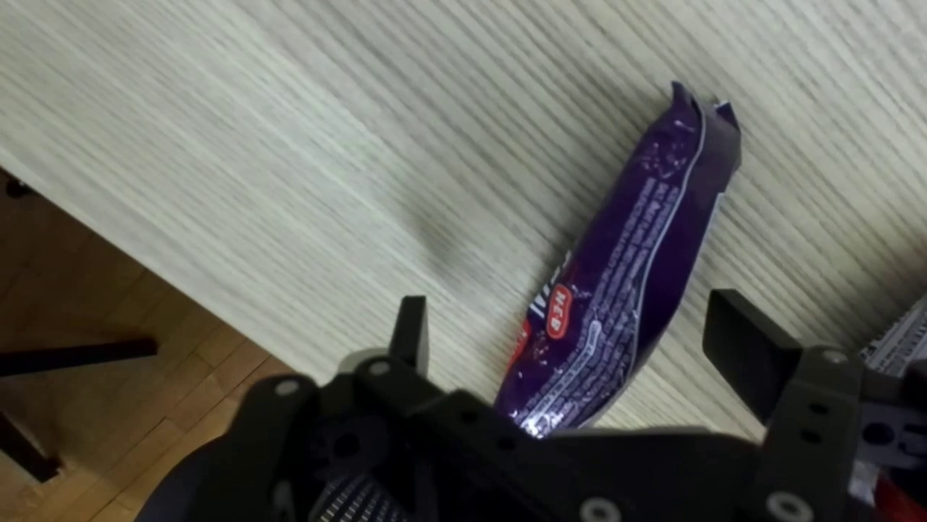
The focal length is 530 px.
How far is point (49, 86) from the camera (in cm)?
17.0
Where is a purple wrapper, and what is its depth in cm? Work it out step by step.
Pixel: (623, 272)
Endpoints: (581, 236), (680, 300)
Apparent size = √((680 − 581)² + (300 − 236)²) = 118 px
Real size ≈ 3.3 cm
Distance from the camera = focal length × real size ÷ apparent size = 530 × 3.3 ÷ 118 = 14.8 cm
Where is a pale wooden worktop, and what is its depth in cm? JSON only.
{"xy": [290, 181], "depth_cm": 17.6}
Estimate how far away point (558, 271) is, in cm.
16.7
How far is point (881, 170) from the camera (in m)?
0.159
